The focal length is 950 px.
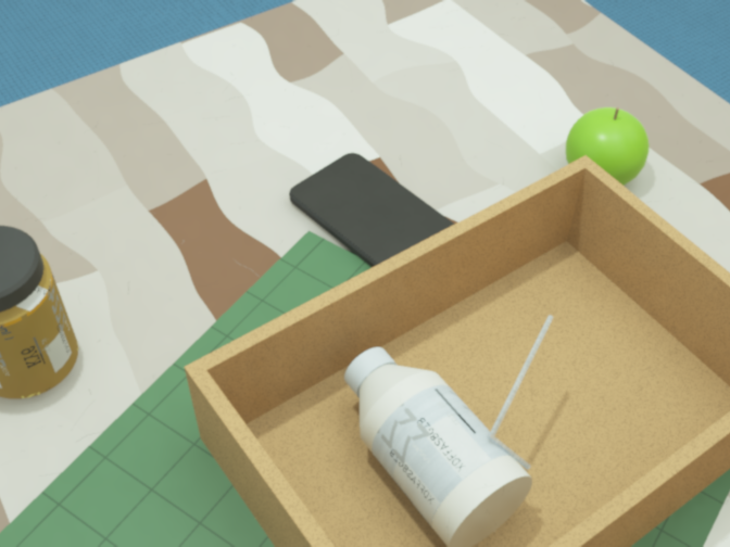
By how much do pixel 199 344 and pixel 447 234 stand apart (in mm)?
176

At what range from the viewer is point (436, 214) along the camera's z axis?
68.5cm

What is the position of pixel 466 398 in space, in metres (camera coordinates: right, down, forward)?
(0.063, 0.078, 0.589)

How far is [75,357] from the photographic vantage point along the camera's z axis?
602 mm

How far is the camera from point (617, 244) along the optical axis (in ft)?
2.064

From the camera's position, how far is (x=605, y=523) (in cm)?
45.8

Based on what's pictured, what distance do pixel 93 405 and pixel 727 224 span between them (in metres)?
0.465

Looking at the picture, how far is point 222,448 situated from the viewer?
1.736ft

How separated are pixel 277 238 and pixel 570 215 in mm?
208

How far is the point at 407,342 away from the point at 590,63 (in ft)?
1.150

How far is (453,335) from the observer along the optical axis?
62.0 centimetres

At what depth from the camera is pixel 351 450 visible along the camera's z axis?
56.4cm

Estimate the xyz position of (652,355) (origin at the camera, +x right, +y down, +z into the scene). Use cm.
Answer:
(18.7, 5.4, 61.2)

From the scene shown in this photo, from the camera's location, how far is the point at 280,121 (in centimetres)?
76.5

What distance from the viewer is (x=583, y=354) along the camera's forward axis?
61.2 centimetres

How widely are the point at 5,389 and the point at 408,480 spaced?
252 mm

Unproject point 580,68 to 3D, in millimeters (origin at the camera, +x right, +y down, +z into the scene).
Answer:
(187, -178, 816)
